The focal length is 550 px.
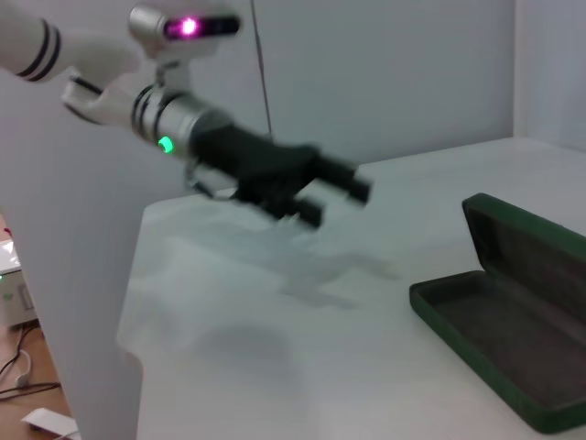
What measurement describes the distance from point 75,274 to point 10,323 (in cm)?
152.3

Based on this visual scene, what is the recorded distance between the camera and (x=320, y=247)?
23.61 inches

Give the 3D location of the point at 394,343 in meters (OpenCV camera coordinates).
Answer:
(0.072, 0.092, 0.421)

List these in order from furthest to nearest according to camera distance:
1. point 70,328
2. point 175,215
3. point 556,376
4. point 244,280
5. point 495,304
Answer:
1. point 70,328
2. point 175,215
3. point 244,280
4. point 495,304
5. point 556,376

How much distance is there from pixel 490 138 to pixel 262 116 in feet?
1.300

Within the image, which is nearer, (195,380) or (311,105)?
(195,380)

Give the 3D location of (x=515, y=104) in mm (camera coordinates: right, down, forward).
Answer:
(357, -194, 925)

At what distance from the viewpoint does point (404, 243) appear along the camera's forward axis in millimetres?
589

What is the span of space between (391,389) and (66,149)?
2.079ft

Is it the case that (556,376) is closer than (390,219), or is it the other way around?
(556,376)

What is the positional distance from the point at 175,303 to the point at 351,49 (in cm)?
50.8

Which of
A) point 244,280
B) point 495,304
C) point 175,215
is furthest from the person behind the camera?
point 175,215

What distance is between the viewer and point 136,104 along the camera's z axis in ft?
1.630

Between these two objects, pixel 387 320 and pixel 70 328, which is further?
pixel 70 328

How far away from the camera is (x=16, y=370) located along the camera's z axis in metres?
1.855

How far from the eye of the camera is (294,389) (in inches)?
14.96

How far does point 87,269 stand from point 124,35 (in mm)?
367

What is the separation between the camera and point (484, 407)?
1.136ft

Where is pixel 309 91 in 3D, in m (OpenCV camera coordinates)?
(0.015, -0.200, 0.851)

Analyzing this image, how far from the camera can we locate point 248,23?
0.797 m

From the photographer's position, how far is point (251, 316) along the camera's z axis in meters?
0.476

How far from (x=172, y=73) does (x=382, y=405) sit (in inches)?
12.93

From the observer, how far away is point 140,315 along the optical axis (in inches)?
19.59
